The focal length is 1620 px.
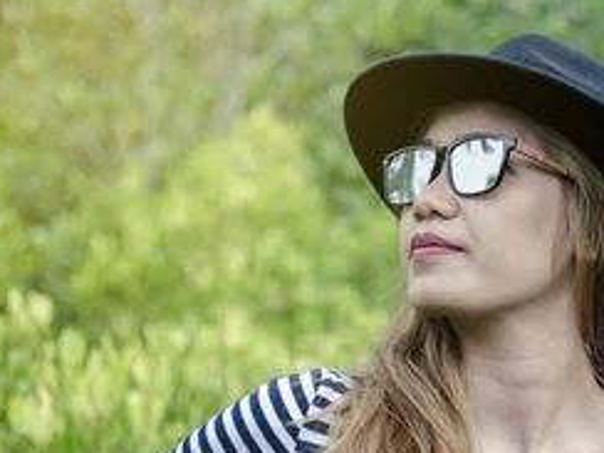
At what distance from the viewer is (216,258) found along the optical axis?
729 centimetres

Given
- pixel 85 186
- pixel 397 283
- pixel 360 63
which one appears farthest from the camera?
pixel 360 63

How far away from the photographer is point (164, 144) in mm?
8530

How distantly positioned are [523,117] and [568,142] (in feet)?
0.26

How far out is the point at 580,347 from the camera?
2506mm

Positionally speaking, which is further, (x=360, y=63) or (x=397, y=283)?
(x=360, y=63)

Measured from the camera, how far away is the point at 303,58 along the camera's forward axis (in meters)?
10.0

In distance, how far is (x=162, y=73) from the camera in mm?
8678

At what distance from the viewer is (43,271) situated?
292 inches

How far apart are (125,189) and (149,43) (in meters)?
1.48

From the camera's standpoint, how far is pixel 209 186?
24.8 feet

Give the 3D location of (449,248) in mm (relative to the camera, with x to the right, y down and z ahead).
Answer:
(215, 33, 2361)

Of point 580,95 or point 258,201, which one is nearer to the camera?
point 580,95

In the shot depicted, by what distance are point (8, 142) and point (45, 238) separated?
137 cm

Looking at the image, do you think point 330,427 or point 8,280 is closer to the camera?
point 330,427

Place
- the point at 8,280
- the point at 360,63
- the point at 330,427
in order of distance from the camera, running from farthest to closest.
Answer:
the point at 360,63, the point at 8,280, the point at 330,427

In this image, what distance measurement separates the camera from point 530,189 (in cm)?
240

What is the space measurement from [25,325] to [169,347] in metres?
0.46

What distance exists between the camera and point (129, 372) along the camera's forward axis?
430cm

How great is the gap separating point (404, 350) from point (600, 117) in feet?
1.50

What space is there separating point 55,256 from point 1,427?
352 centimetres

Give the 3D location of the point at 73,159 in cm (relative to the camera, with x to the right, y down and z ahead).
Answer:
(-121, -35, 870)

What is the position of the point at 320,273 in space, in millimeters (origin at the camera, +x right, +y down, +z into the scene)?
(94, 236, 8151)
